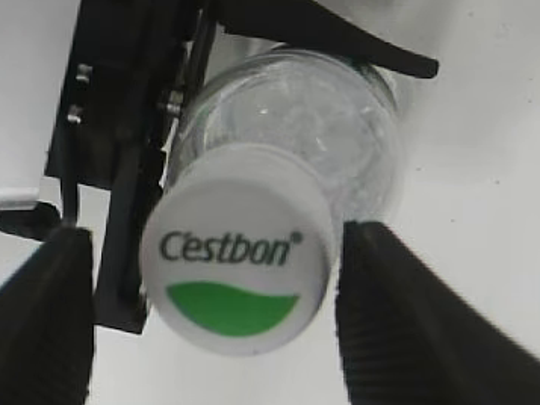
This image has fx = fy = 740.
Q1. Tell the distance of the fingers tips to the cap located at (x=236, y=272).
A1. Close to 0.7 centimetres.

